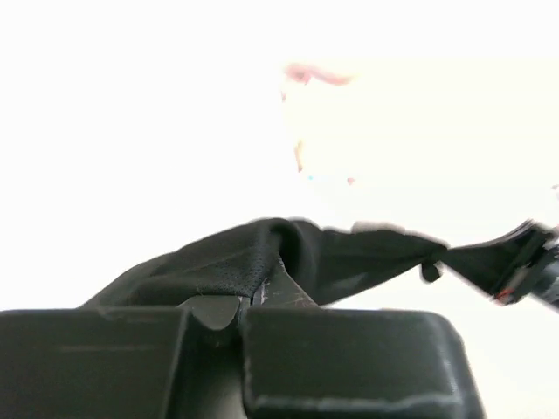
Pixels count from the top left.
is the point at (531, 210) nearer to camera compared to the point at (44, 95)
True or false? False.
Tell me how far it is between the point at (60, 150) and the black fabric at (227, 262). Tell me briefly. Looks like 16.2 inches.
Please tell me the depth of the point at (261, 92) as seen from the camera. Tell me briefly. I'd say 29.0 inches.
